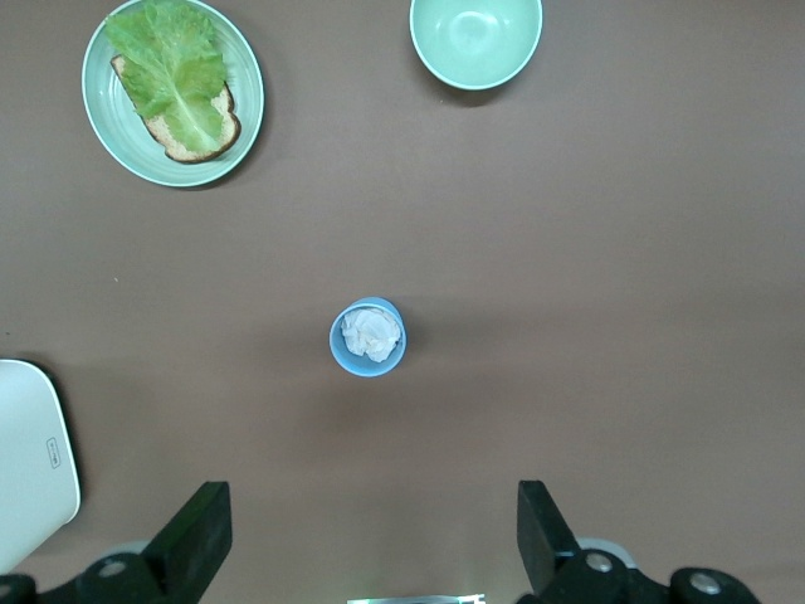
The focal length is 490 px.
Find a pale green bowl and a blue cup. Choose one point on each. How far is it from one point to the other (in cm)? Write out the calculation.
Pale green bowl: pixel (473, 44), depth ≈ 53.1 cm
Blue cup: pixel (361, 365), depth ≈ 54.2 cm
Offset in the image plane ≈ 37.3 cm
Depth offset = 54.2 - 53.1 = 1.1 cm
Straight-line distance = sqrt(offset in the image plane^2 + depth offset^2) = sqrt(37.3^2 + 1.1^2) = 37.3 cm
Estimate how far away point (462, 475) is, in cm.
64.6
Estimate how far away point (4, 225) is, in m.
0.58
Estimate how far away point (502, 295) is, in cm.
59.8
